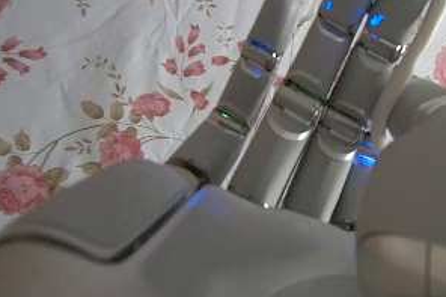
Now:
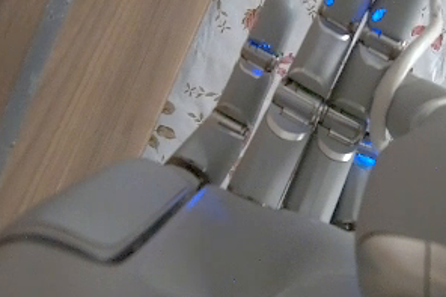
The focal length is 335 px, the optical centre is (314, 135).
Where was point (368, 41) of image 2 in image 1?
moved
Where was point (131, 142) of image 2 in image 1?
out of view
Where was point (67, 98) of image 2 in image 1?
out of view
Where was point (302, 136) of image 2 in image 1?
moved
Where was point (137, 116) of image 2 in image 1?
out of view
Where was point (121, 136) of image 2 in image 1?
out of view
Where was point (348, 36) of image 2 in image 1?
moved
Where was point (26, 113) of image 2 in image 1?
out of view
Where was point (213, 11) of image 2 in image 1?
out of view
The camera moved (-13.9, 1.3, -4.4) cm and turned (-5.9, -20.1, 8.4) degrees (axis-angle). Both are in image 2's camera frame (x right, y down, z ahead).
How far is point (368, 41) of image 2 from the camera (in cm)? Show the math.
Match in image 1: it moved, so can't triangulate
Depth by eye ≈ 11.0 cm
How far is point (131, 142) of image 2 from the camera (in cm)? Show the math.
Match in image 1: out of view, so can't triangulate
Depth by eye ≈ 41.2 cm
